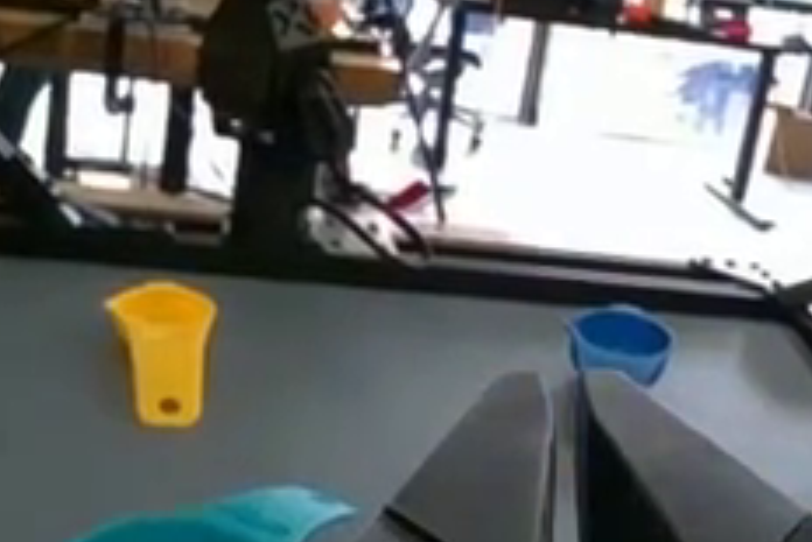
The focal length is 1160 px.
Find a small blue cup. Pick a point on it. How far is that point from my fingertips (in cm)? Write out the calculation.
Where the fingertips would meet: at (585, 443), depth ~ 10.9 cm
Small blue cup: at (617, 337), depth ~ 67.0 cm
Forward = object depth - fingertip depth = 67.0 - 10.9 = 56.1 cm
Right of the fingertips ~ 7.3 cm
Down from the fingertips ~ 3.4 cm
Distance = sqrt(forward**2 + right**2 + down**2) = sqrt(56.1**2 + 7.3**2 + 3.4**2) = 56.7 cm
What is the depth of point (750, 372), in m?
0.747
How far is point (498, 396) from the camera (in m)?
0.098
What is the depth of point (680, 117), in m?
4.531
